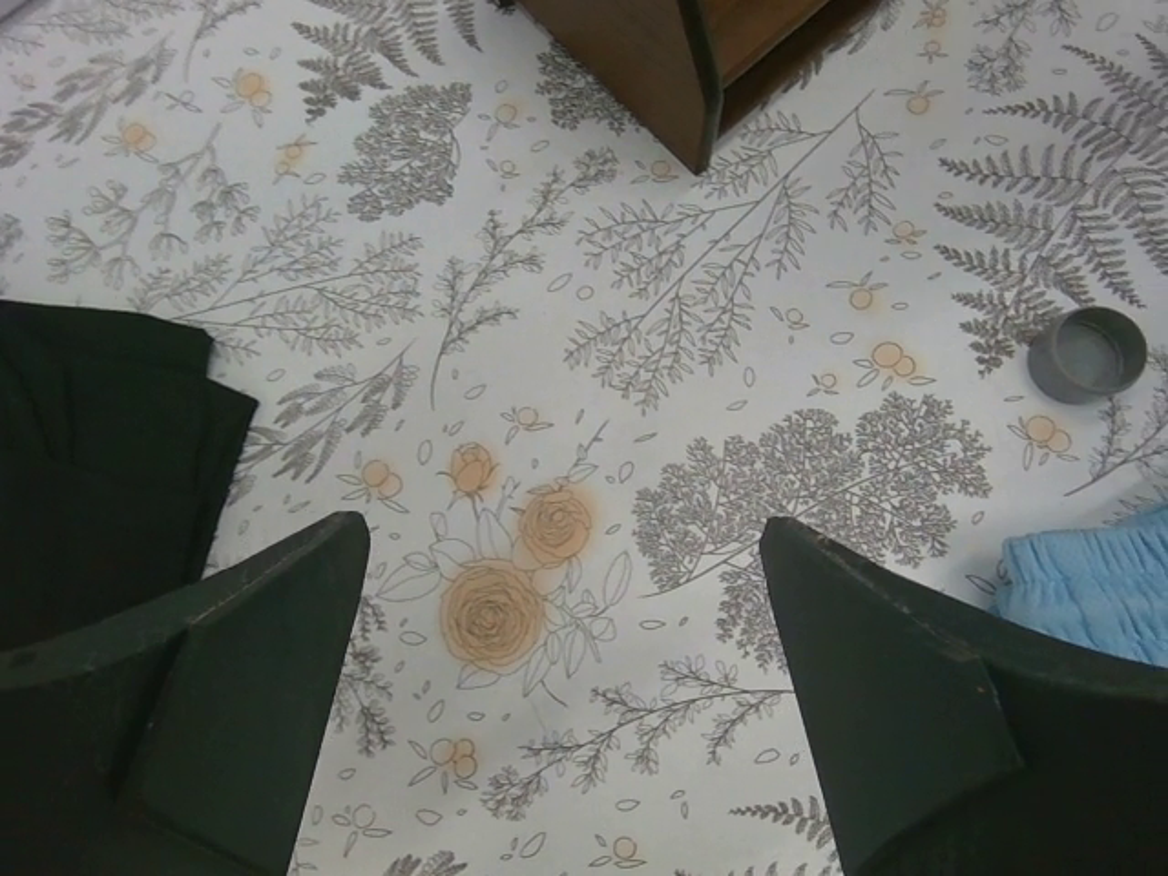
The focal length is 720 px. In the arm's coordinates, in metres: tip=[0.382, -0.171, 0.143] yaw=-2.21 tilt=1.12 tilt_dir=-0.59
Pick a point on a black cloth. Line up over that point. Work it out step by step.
Black cloth: pixel (119, 437)
Going straight down, the gripper lands at: (598, 570)
Gap right in the picture ≈ -0.190 m
Gap up in the picture ≈ 0.051 m
Picture right, in the arm's axes = (cos(yaw), sin(yaw)) = (cos(-2.21), sin(-2.21)) = (-0.597, -0.803)
Picture up, in the arm's axes = (-sin(yaw), cos(yaw)) = (0.803, -0.597)
Move = gap right * picture right + gap up * picture up = -0.190 * (-0.597, -0.803) + 0.051 * (0.803, -0.597) = (0.154, 0.122) m
New position = tip + move = (0.382, -0.171) + (0.154, 0.122) = (0.536, -0.049) m
Distance to move = sqrt(0.154^2 + 0.122^2) = 0.196 m
Lined up already (within 0.02 m)? 0.196 >= 0.02, so no
